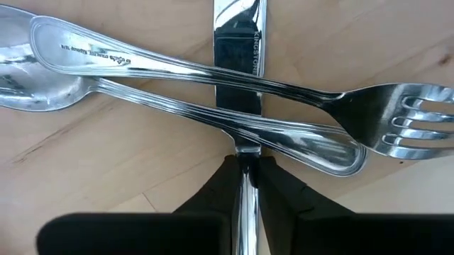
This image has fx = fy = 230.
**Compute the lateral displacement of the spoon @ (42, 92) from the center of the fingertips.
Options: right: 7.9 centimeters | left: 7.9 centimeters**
left: 7.9 centimeters

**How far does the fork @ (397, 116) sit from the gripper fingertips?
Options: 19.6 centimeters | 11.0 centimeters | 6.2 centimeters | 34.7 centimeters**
6.2 centimeters

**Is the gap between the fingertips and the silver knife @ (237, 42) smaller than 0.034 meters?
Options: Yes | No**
No

